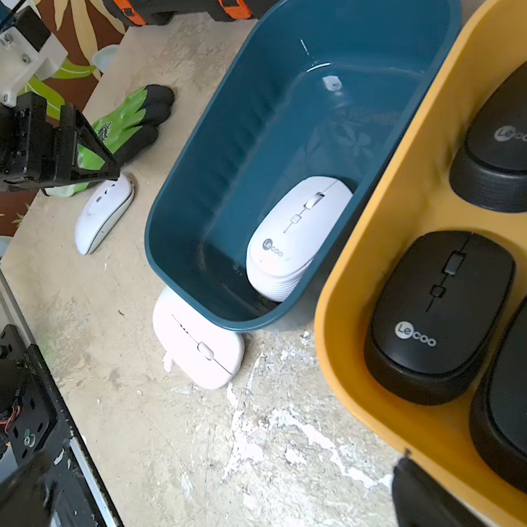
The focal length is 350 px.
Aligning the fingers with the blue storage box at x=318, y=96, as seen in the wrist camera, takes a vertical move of 8.7 cm up.
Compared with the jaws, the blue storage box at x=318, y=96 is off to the right.
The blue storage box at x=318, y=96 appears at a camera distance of 31.2 cm.
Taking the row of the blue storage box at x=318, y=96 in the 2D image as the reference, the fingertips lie below it.
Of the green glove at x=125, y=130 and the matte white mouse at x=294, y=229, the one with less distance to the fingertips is the matte white mouse.
